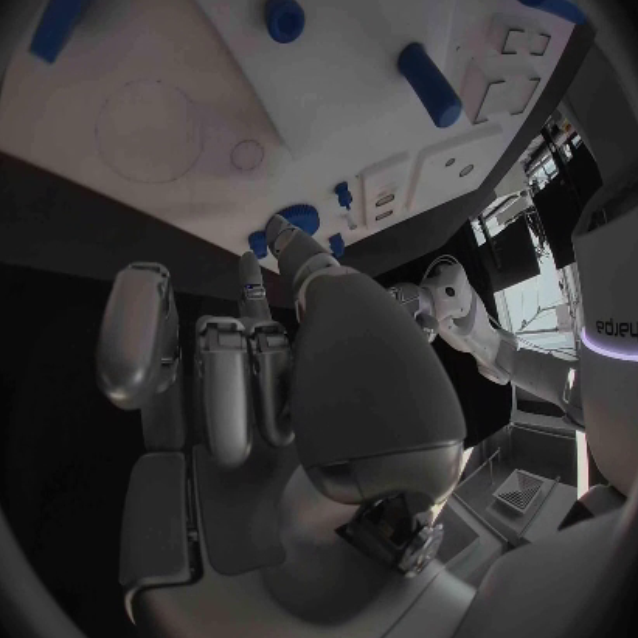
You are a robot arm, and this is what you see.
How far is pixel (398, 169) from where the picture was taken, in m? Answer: It's roughly 0.174 m from the lens.
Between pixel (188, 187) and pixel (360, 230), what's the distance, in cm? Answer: Straight line: 25.1 cm.
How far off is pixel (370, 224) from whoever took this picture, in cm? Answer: Estimated at 27.2 cm.
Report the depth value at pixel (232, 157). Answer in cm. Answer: Roughly 11.1 cm.
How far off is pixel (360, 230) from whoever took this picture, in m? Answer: Somewhere near 0.307 m.
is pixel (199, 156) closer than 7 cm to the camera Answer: no
